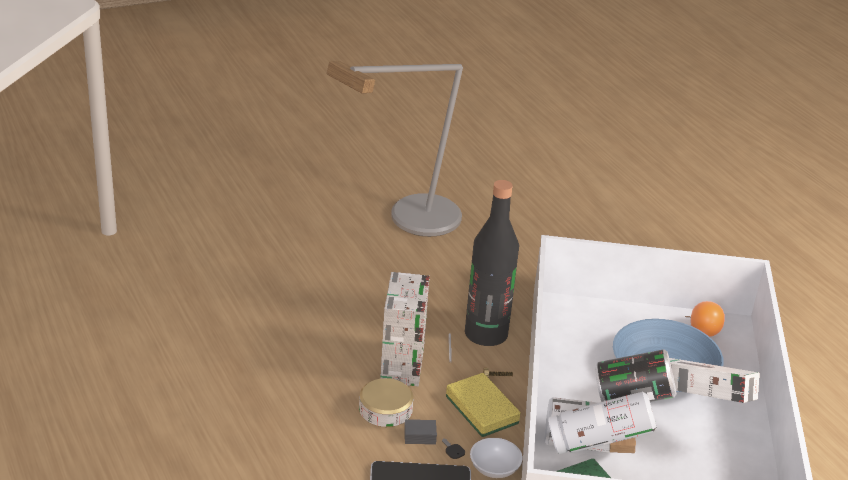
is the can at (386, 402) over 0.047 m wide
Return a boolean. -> True
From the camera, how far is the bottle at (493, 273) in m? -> Around 2.1 m.
